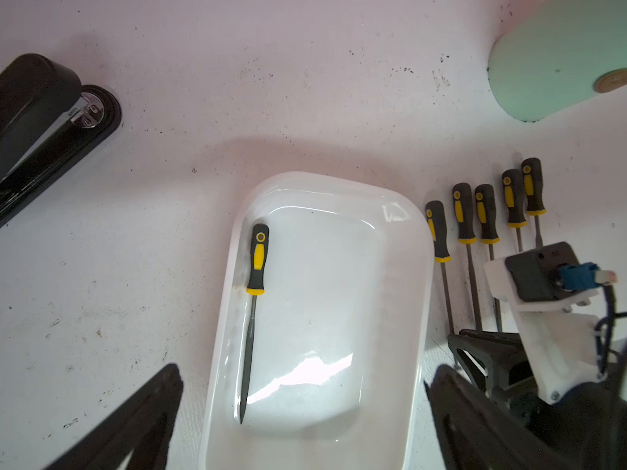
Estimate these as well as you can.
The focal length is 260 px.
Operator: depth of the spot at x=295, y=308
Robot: 0.262 m.
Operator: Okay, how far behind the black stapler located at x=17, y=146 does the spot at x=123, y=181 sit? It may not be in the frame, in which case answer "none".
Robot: 0.054 m.
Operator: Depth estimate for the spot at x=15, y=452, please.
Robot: 0.213 m.
